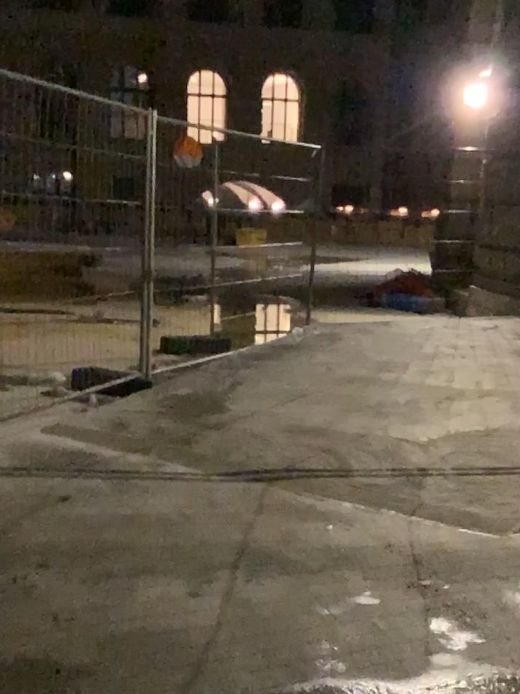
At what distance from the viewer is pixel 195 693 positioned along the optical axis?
3188 mm

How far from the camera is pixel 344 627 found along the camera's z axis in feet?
12.4

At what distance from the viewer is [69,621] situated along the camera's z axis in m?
3.67

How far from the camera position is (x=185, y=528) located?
4.78 m
